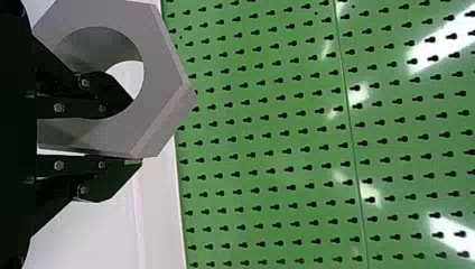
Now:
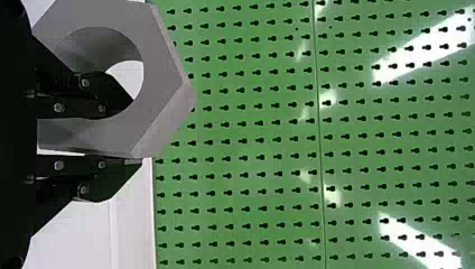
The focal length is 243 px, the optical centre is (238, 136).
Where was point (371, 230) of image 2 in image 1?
[419, 226]
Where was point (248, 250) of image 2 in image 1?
[280, 251]
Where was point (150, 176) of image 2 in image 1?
[176, 177]
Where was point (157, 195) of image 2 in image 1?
[183, 196]
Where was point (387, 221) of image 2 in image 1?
[438, 215]
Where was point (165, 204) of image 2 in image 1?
[192, 205]
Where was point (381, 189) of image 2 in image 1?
[427, 179]
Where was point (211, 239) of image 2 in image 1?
[240, 240]
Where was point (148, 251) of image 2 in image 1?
[178, 253]
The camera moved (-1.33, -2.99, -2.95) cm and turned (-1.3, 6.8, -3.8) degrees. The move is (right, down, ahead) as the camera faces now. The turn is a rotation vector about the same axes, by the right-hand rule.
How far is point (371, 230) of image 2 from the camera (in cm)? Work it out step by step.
Match in image 1: (419, 226)
Lens distortion: small
With the camera's turn undone = (419, 226) rotated by (1.3, -6.8, 3.8) degrees = (371, 223)
Shift in y = 223 − 230 = -7 px, too small to triangulate
Depth ≈ 72.2 cm
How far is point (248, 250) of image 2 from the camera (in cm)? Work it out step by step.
Match in image 1: (280, 251)
Lens distortion: small
With the camera's turn undone = (280, 251) rotated by (1.3, -6.8, 3.8) degrees = (243, 245)
Shift in x = 243 − 248 = -5 px, too small to triangulate
Depth ≈ 73.3 cm
